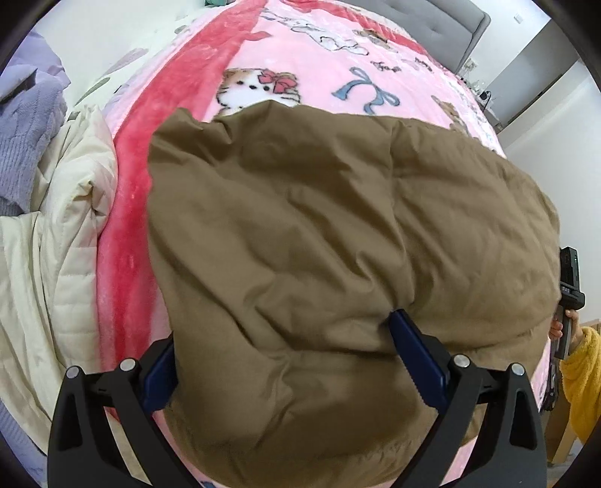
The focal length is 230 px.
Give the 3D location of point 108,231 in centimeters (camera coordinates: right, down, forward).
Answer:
(-17.7, -2.0, 16.2)

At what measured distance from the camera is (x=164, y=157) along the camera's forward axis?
0.095 meters

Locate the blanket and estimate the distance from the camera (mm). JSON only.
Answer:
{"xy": [319, 56], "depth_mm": 370}

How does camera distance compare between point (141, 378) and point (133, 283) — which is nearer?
point (141, 378)

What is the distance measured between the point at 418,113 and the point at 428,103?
0.422 feet

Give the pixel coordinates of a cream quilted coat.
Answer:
[49,263]

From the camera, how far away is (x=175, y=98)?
0.770 ft

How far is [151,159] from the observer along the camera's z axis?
94 mm

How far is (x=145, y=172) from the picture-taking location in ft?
0.646

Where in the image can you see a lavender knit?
[26, 124]

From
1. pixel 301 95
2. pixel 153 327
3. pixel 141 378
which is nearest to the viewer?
pixel 141 378

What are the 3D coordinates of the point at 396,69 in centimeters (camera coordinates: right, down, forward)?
(29.1, -54.2, 47.6)

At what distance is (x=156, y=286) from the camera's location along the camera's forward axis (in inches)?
6.75

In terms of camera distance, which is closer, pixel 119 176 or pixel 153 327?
pixel 153 327

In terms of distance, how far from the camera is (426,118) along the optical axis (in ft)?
1.316

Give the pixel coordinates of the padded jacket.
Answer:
(319, 244)

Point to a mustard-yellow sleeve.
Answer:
[582, 375]

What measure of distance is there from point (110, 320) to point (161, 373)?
0.449 feet

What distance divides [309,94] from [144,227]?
0.303 metres

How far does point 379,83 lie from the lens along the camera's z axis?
395 millimetres

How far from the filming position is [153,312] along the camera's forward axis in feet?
0.536

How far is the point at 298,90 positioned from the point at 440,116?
40.2 centimetres
